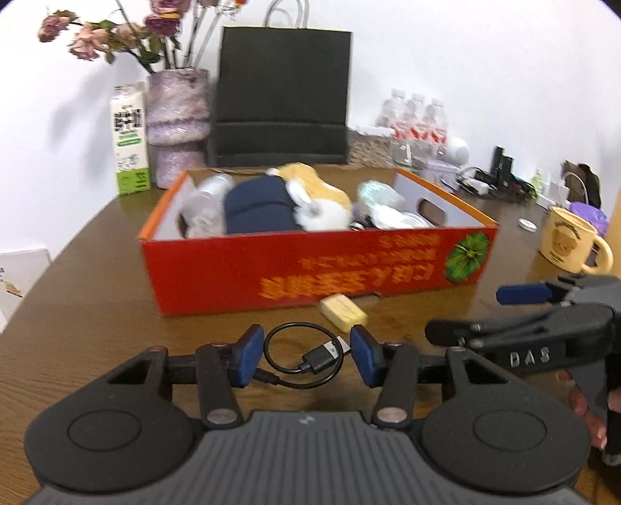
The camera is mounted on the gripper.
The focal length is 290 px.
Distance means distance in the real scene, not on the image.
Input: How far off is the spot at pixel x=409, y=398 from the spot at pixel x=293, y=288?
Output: Approximately 16.5 centimetres
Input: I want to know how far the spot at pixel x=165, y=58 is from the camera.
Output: Approximately 37.8 centimetres
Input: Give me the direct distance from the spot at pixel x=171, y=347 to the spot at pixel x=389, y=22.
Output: Approximately 77.6 centimetres
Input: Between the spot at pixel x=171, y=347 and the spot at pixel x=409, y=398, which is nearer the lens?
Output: The spot at pixel x=409, y=398
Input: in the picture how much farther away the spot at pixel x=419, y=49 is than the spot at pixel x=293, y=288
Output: Approximately 32.7 centimetres
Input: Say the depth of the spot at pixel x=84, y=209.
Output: Approximately 58.3 centimetres
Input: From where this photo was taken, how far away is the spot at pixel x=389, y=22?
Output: Approximately 50.7 centimetres
